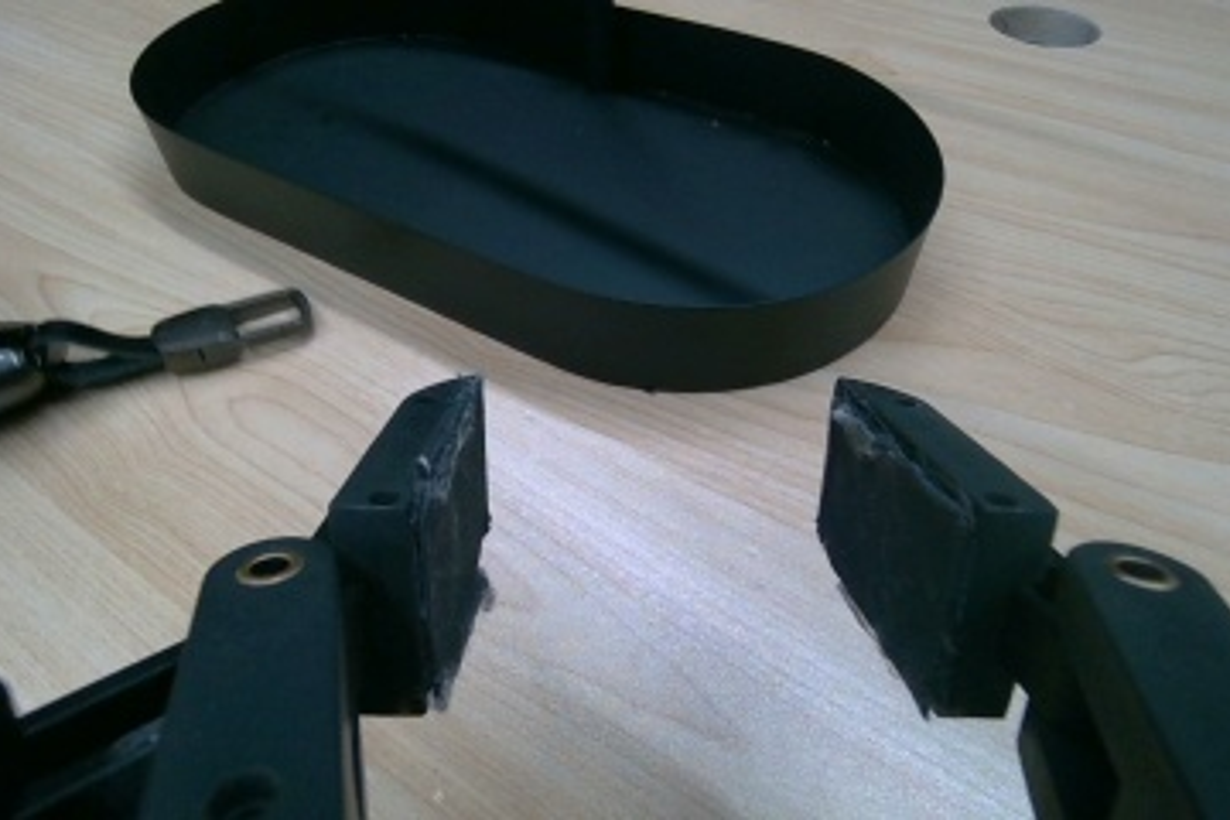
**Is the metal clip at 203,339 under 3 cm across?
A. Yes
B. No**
A.

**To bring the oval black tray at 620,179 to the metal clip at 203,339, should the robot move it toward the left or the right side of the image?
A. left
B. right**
A.

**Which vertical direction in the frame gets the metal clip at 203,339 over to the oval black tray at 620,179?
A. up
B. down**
A.

